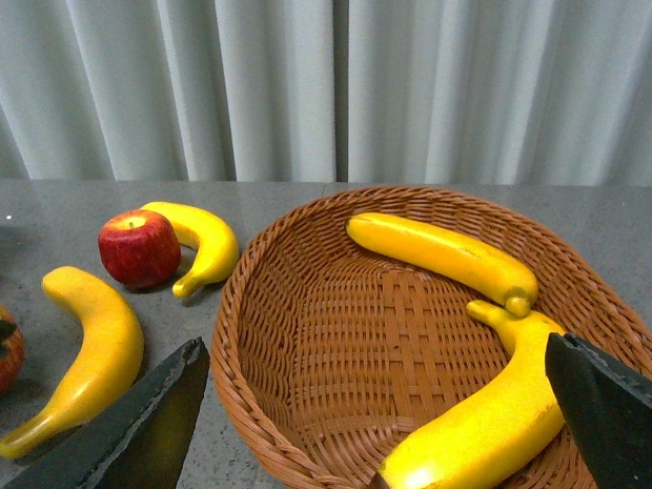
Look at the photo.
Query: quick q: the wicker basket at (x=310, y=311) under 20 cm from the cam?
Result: nope
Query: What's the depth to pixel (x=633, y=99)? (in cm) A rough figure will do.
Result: 55 cm, roughly.
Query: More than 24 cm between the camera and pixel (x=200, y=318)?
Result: yep
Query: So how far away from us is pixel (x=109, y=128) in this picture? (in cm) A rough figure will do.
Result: 62 cm.
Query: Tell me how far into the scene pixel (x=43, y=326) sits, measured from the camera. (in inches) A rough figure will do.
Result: It's 14 in away.
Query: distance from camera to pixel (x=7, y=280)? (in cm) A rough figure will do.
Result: Pixel (x=7, y=280) sits about 41 cm away.
